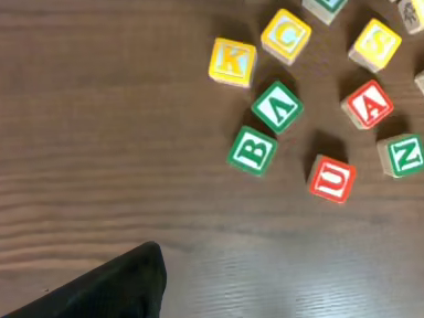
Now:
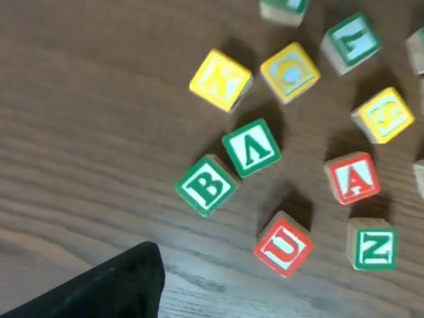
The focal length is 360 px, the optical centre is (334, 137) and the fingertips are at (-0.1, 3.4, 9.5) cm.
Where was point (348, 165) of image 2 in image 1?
[361, 95]
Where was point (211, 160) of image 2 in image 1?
[249, 129]
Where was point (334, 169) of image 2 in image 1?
[350, 102]
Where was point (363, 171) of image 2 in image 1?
[375, 95]
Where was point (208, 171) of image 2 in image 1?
[250, 138]
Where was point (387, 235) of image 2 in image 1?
[412, 141]
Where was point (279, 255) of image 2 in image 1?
[332, 186]
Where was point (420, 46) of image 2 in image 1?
out of view
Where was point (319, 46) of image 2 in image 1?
[301, 6]
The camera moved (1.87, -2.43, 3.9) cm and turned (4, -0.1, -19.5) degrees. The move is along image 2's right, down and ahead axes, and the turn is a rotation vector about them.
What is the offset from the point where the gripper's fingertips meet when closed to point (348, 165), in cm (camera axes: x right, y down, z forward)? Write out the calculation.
Same point in image 1: (361, 95)
Lens distortion: small
With the camera's turn undone = (361, 95) rotated by (-4, 0.1, 19.5) degrees = (370, 131)
Shift in y = 131 - 165 = -34 px
Pixels from centre = 131 - 137 = -6 px
Depth = (focal length · move down - pixels from centre · move ahead) / shift = (360 · (-2.43) - (-6) · 3.9) / (-34) = (-874.8 - (-23.4)) / (-34) = -851.4 / (-34) = 25.0 cm
Right of the camera = (x - centre x) · depth / focal length = (348 - 334) · 25.0 / 360 = 1.0 cm
Down from the camera = (y - centre y) · depth / focal length = (165 - 137) · 25.0 / 360 = 1.9 cm
From the fingertips = (right, down, depth) - fingertips = (1.0, 1.9, 25.0) - (-0.1, 3.4, 9.5) = (1.1, -1.5, 15.5) cm
Between the fingers? no
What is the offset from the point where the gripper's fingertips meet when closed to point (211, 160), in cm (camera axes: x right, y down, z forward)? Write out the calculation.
Same point in image 1: (249, 129)
Lens distortion: small
With the camera's turn undone = (249, 129) rotated by (-4, 0.1, 19.5) degrees = (253, 126)
Shift in x = 253 - 211 = 42 px
Pixels from centre = 253 - 334 = -81 px
Depth = (focal length · move right - pixels from centre · move ahead) / shift = (360 · 1.87 - (-81) · 3.9) / 42 = (673.2 - (-315.9)) / 42 = 989.1 / 42 = 23.6 cm
Right of the camera = (x - centre x) · depth / focal length = (211 - 334) · 23.6 / 360 = -8.1 cm
Down from the camera = (y - centre y) · depth / focal length = (160 - 137) · 23.6 / 360 = 1.5 cm
From the fingertips = (right, down, depth) - fingertips = (-8.1, 1.5, 23.6) - (-0.1, 3.4, 9.5) = (-8.0, -1.9, 14.1) cm
Between the fingers? no
